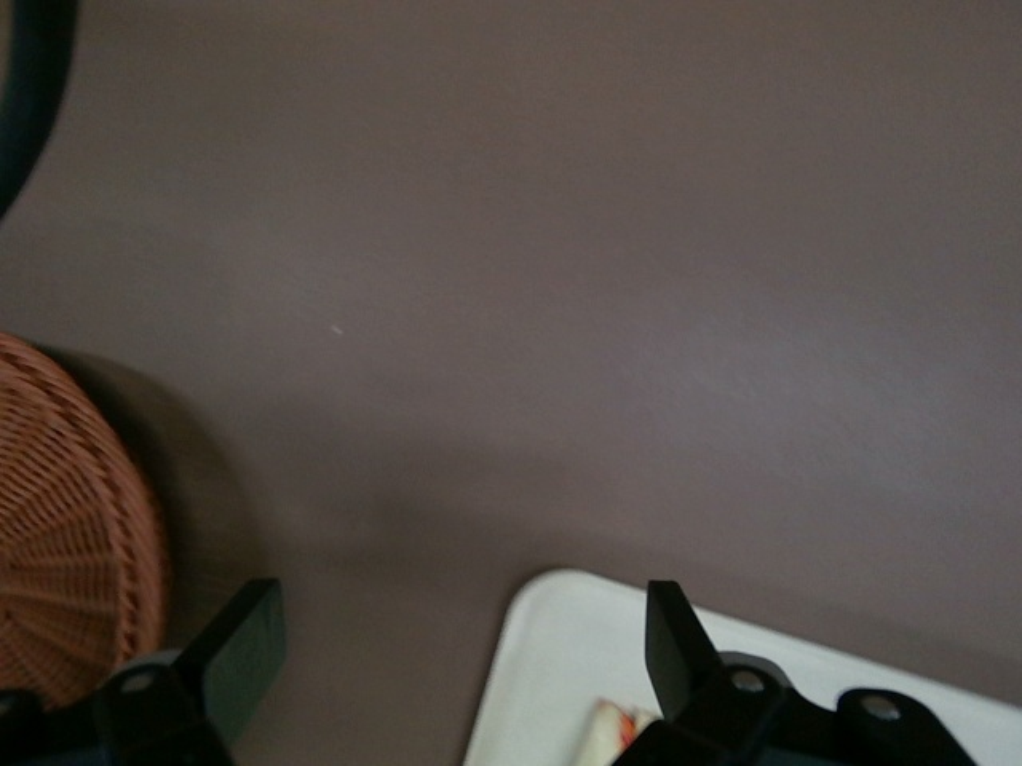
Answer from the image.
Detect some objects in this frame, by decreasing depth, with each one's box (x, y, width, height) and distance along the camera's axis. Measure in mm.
1. brown wicker basket: [0, 334, 168, 375]; 341 mm
2. white tray: [465, 570, 557, 196]; 328 mm
3. white and orange object: [573, 699, 85, 67]; 324 mm

